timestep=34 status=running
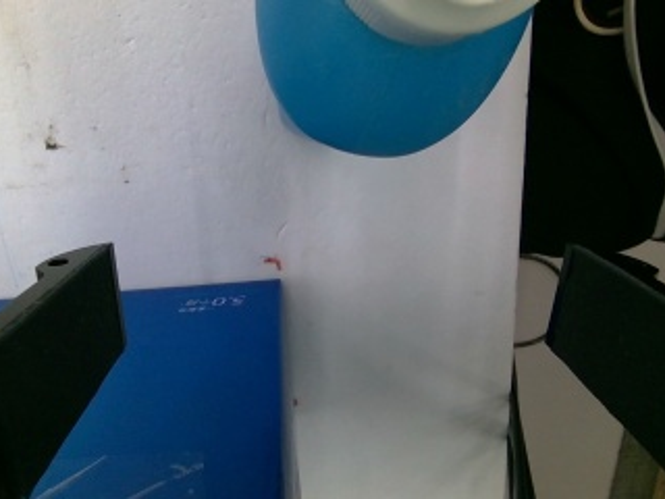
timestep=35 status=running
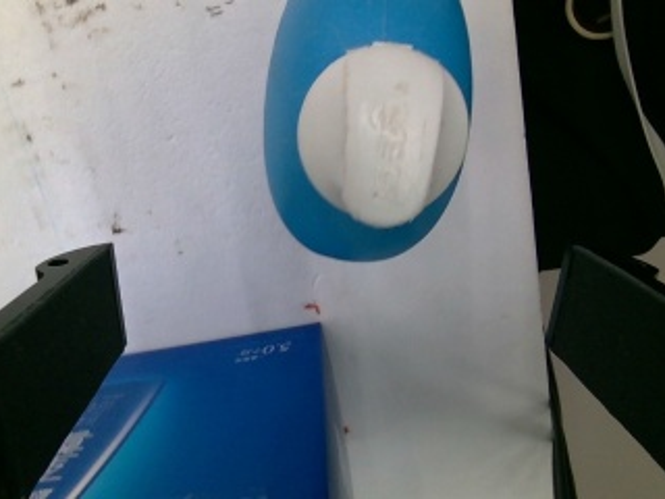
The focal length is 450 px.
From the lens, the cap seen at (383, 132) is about 8.1 cm away.
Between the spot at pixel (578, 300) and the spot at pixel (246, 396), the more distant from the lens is the spot at pixel (246, 396).
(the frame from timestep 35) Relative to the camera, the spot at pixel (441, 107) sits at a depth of 8.3 cm.
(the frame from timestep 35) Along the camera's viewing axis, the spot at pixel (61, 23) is 25.4 cm out.
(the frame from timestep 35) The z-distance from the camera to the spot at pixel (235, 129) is 27.3 cm.
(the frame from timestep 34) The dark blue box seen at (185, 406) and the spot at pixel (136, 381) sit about 3.0 cm from each other.
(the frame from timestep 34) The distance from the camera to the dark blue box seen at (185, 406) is 15.5 cm.
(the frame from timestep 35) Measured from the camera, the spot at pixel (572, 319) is 9.5 cm away.
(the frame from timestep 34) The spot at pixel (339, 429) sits 30.2 cm from the camera.
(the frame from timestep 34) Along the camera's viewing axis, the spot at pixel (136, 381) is 17.1 cm out.
